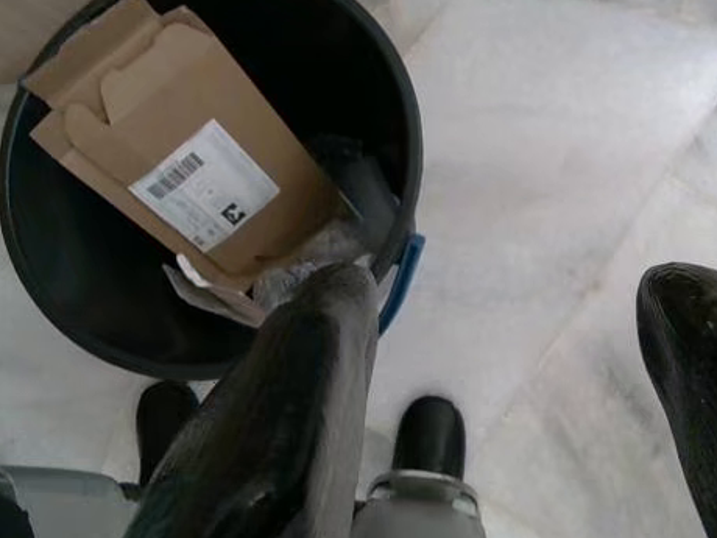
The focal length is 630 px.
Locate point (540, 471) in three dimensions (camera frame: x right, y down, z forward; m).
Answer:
(0.189, 0.211, 0.657)

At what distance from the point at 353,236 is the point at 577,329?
0.284 metres

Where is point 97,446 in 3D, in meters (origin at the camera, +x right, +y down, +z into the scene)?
(-0.281, 0.191, 0.719)

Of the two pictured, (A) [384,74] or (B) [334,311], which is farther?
(A) [384,74]

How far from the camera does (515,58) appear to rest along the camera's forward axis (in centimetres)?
70.7

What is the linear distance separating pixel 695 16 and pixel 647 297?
0.748 meters

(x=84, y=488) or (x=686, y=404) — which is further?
(x=84, y=488)

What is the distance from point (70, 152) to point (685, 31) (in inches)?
25.42

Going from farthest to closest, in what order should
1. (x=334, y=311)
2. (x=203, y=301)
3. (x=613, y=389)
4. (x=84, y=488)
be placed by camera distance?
(x=613, y=389)
(x=203, y=301)
(x=84, y=488)
(x=334, y=311)

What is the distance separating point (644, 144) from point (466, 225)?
8.66 inches

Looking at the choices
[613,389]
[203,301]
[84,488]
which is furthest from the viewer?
[613,389]

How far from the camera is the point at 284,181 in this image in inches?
20.72

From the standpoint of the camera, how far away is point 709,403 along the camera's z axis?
0.239 ft

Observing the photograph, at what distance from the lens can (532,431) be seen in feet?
2.172

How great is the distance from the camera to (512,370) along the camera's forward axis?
0.671m

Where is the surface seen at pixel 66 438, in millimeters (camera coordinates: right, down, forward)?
(-316, 184, 725)

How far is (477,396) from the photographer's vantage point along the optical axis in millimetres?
671

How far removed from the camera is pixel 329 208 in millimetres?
565

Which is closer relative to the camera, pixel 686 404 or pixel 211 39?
pixel 686 404

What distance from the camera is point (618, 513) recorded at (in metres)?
0.644

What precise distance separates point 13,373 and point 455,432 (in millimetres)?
490

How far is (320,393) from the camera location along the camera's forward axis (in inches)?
2.55

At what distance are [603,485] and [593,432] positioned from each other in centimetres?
5.5
